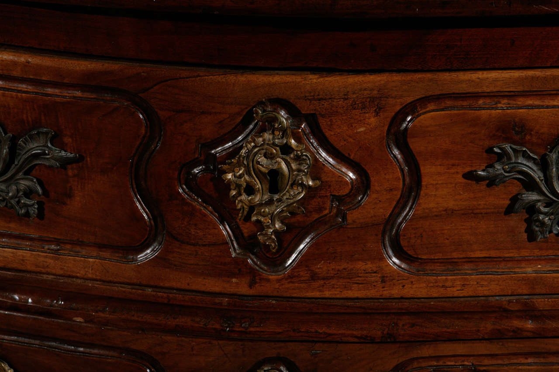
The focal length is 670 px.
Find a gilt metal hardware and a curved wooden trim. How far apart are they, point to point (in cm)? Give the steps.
Gilt metal hardware: at (270, 176), depth ≈ 60.8 cm
Curved wooden trim: at (307, 231), depth ≈ 61.7 cm
Gap across the image ≈ 6.2 cm
Depth gap = 61.7 - 60.8 = 0.9 cm
Total distance = √(gap across the image² + depth gap²) = √(6.2² + 0.9²) = 6.3 cm
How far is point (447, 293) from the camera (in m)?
0.626
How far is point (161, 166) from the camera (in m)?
0.610
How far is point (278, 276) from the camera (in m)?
0.626
